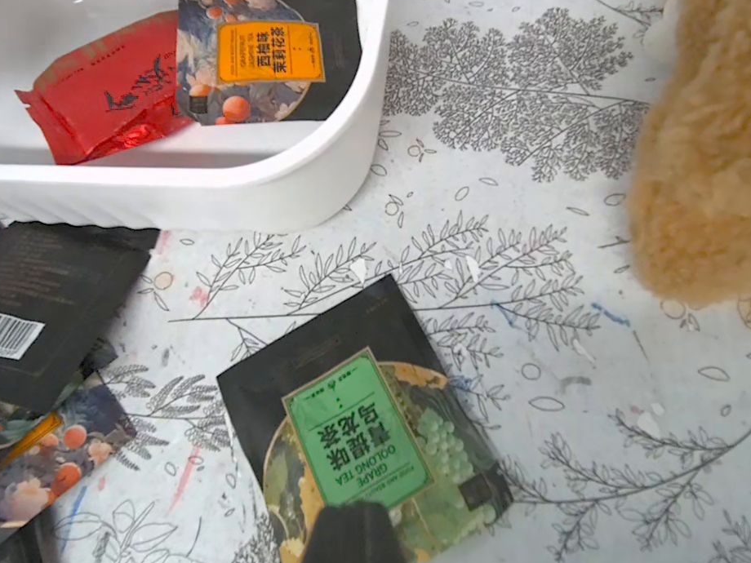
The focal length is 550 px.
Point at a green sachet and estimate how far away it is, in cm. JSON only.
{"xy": [363, 426], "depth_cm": 19.6}
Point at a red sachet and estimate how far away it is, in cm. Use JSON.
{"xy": [101, 96], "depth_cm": 25.4}
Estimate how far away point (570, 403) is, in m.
0.19
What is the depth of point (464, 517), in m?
0.18
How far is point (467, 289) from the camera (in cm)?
21.5
